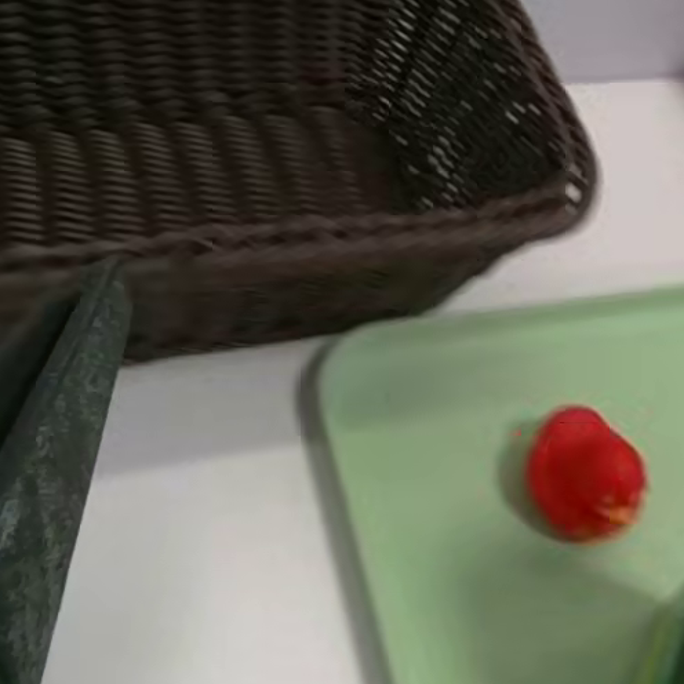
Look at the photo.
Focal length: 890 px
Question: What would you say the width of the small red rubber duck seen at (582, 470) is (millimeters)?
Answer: ~47 millimeters.

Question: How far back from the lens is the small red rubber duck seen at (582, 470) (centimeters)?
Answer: ~32 centimeters.

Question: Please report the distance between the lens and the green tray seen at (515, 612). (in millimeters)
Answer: ~315 millimeters.

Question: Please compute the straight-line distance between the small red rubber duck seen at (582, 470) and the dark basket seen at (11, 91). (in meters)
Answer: ~0.30 meters.

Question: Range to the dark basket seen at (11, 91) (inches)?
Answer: ~16 inches.

